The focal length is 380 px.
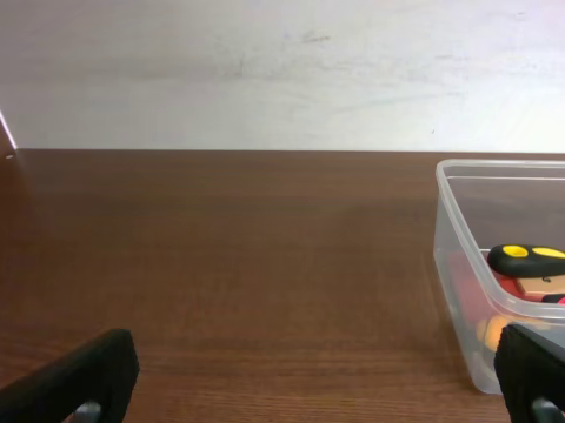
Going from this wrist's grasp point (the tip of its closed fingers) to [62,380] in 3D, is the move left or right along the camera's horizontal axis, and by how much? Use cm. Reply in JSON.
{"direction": "left", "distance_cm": 4.8}

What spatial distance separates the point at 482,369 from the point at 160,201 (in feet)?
1.351

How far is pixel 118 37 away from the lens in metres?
0.579

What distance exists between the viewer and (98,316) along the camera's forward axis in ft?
1.133

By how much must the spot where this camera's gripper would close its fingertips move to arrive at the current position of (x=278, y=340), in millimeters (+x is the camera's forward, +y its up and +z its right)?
(213, -69, -11)

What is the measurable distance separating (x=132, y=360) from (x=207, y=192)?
43.5 centimetres

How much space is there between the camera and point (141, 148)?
67.0 centimetres

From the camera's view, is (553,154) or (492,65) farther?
(553,154)

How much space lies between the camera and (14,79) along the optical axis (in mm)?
635

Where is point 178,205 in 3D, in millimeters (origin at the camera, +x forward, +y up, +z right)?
(502, 8, -131)

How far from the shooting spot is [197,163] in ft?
1.990

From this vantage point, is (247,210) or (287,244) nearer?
(287,244)

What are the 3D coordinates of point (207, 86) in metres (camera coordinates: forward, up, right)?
(0.598, 0.192, -0.112)

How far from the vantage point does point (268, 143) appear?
63.4 centimetres

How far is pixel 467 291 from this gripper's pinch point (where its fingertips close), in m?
0.201

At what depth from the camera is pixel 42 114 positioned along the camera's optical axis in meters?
0.661

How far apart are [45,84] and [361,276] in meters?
0.583

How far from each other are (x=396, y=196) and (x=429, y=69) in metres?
0.206

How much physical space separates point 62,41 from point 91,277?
15.74 inches

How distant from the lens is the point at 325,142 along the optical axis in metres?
0.619

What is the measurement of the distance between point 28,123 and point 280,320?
1.948 feet

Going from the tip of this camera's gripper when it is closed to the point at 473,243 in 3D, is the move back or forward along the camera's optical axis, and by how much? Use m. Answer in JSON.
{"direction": "forward", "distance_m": 0.143}

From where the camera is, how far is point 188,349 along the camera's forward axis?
1.008 feet

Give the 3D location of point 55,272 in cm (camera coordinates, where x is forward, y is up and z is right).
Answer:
(40.2, -6.1, -22.5)

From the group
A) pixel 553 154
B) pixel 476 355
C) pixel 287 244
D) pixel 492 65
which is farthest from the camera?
pixel 553 154

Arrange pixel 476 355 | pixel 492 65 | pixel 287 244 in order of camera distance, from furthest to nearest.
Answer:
pixel 492 65, pixel 287 244, pixel 476 355

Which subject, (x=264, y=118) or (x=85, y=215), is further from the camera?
(x=264, y=118)
